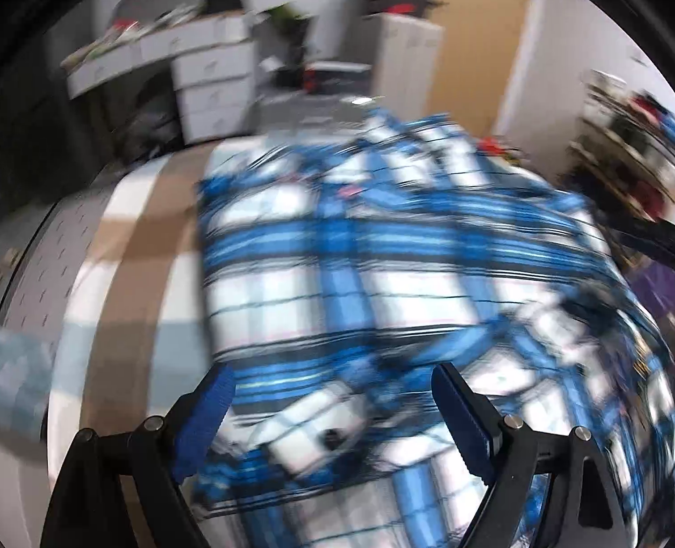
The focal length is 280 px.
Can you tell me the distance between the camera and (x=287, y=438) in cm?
10.9

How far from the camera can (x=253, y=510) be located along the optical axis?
0.276 ft

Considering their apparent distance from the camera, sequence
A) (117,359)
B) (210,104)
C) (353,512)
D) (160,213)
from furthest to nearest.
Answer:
(210,104)
(160,213)
(117,359)
(353,512)

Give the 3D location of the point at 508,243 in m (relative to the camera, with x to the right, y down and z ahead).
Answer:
(0.144, -0.028, 0.199)

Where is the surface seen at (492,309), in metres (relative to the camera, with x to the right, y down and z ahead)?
(0.105, 0.022, 0.166)

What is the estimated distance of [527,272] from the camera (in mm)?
188

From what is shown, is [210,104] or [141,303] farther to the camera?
[210,104]

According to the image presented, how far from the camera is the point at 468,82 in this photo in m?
1.363

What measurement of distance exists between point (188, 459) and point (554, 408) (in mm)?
197

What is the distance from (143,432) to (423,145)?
32.6 cm

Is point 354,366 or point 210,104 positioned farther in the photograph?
point 210,104

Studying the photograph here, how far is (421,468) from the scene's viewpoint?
0.104 m

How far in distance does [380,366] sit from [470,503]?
0.093 metres

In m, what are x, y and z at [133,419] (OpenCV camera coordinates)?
(-0.111, 0.076, 0.103)

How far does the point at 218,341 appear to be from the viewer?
0.448 feet

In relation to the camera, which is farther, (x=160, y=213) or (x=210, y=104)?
(x=210, y=104)

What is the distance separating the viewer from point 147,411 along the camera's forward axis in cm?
10.7

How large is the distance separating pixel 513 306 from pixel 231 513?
0.212 meters

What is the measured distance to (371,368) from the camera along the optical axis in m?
0.136

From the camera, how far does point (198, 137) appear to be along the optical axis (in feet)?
3.478

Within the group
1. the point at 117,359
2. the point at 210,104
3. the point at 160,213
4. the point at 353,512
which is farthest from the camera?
the point at 210,104

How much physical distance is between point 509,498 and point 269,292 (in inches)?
5.85

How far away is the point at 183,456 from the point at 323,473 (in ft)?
0.227
